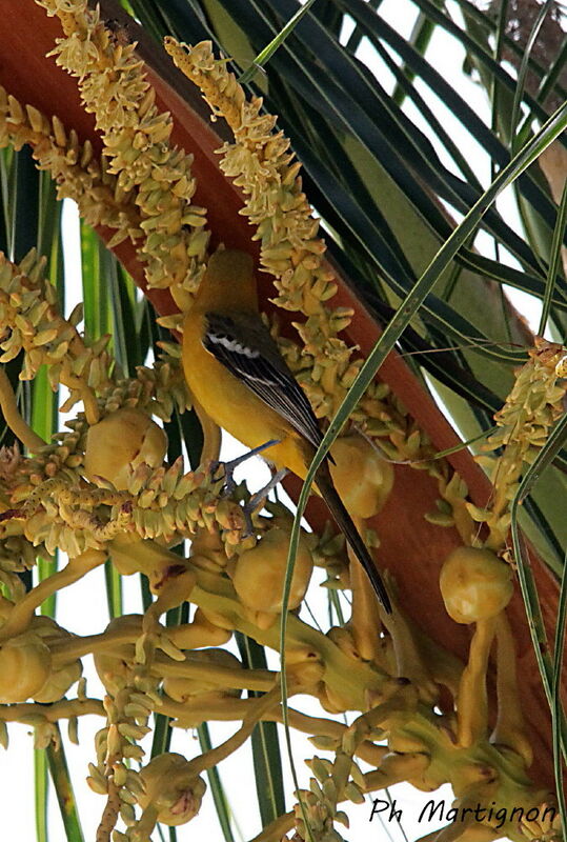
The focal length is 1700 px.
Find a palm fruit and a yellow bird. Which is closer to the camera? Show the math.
Palm fruit: pixel (361, 476), depth ≈ 67.5 cm
Yellow bird: pixel (256, 385), depth ≈ 83.0 cm
Compare the depths: 67.5 < 83.0
Answer: palm fruit
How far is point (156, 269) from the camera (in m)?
0.68
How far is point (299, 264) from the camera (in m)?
0.65
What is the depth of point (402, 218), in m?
0.74
